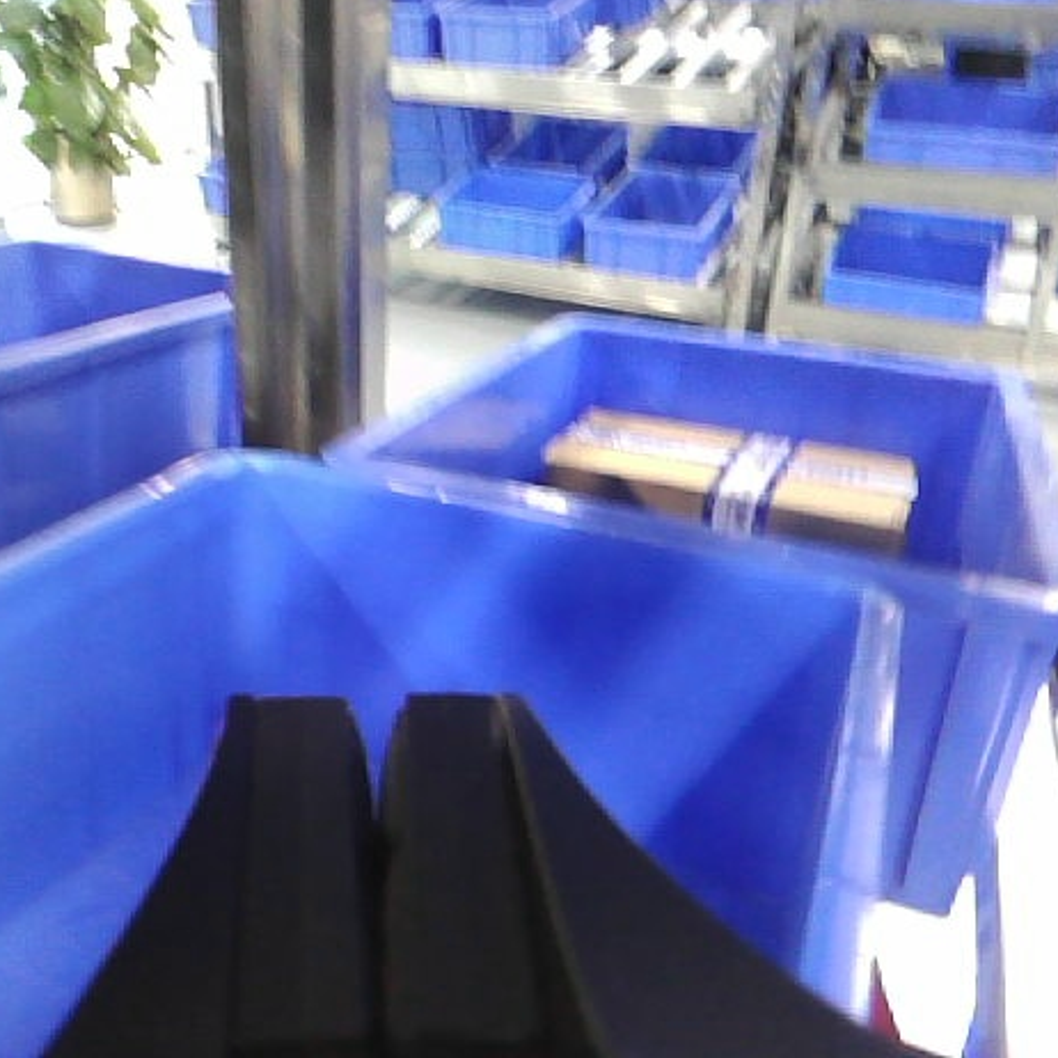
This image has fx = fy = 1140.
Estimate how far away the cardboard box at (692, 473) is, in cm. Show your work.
Real span ≈ 26.2 cm
Endpoints: (546, 450), (910, 508)
Span in pixels = √((910 − 546)² + (508 − 450)²) = 369 px
Depth = focal length × real span / span in pixels = 1140 × 26.2 / 369 = 80.9 cm
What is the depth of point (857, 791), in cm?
33.5
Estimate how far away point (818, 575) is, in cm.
47.7
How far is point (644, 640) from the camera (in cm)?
51.2
